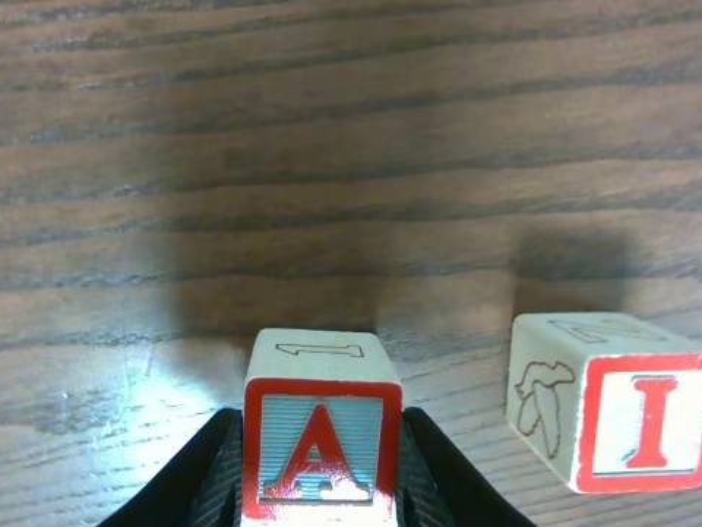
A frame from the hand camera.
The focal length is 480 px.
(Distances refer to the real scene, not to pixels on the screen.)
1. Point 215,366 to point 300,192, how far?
Estimated: 1.9 inches.
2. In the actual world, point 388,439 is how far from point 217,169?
About 2.7 inches, straight-line.
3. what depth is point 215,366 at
The depth is 4.5 inches.
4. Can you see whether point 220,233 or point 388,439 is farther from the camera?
Point 220,233 sits farther back.
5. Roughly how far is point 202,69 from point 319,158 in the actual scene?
It's about 1.3 inches.
